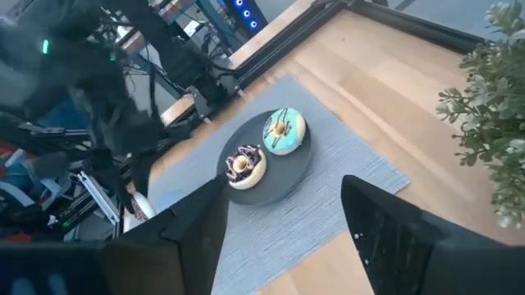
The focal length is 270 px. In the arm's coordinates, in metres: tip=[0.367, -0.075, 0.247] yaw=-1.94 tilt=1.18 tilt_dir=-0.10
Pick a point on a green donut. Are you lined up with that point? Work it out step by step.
Green donut: at (284, 132)
Where the gripper would land if lowered straight down: below the image
Gap right in the image ≈ -0.097 m
Gap up in the image ≈ 0.255 m
Image right, in the arm's axes = (cos(yaw), sin(yaw)) = (cos(-1.94), sin(-1.94)) = (-0.361, -0.933)
Image up, in the arm's axes = (-sin(yaw), cos(yaw)) = (0.933, -0.361)
Move = gap right · image right + gap up · image up = -0.097 · (-0.361, -0.933) + 0.255 · (0.933, -0.361) = (0.273, -0.002) m
New position = tip + move = (0.367, -0.075) + (0.273, -0.002) = (0.640, -0.077) m
Length of the move = √(0.273² + (-0.002)²) = 0.273 m
Lined up (within 0.02 m)? 0.273 ≥ 0.02, so no
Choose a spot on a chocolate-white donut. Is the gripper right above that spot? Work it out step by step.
Chocolate-white donut: at (244, 165)
Where the gripper would land if lowered straight down: below the image
Gap right in the image ≈ -0.183 m
Gap up in the image ≈ 0.230 m
Image right, in the arm's axes = (cos(yaw), sin(yaw)) = (cos(-1.94), sin(-1.94)) = (-0.361, -0.933)
Image up, in the arm's axes = (-sin(yaw), cos(yaw)) = (0.933, -0.361)
Move = gap right · image right + gap up · image up = -0.183 · (-0.361, -0.933) + 0.230 · (0.933, -0.361) = (0.281, 0.088) m
New position = tip + move = (0.367, -0.075) + (0.281, 0.088) = (0.648, 0.013) m
Length of the move = √(0.281² + 0.088²) = 0.294 m
Lined up (within 0.02 m)? 0.294 ≥ 0.02, so no
